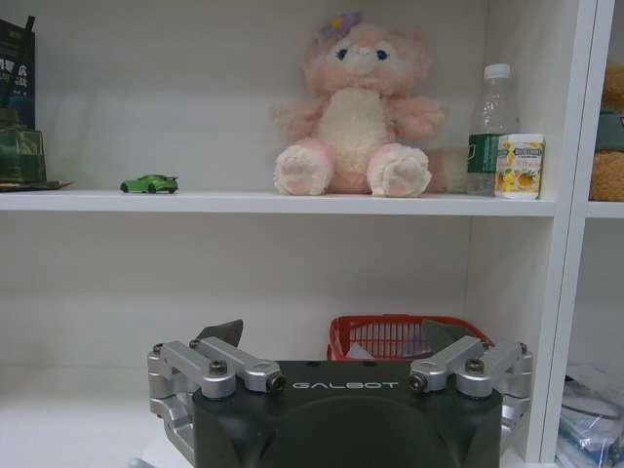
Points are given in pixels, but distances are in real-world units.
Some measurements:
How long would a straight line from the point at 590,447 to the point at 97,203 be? I'd say 686 mm.
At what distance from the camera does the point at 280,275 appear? The depth is 705 mm.
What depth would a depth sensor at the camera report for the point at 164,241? I'd say 696 mm.
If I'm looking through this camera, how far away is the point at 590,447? I'd estimate 490 mm.
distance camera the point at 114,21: Estimated at 633 mm.
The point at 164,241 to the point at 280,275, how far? My estimate is 220 mm.
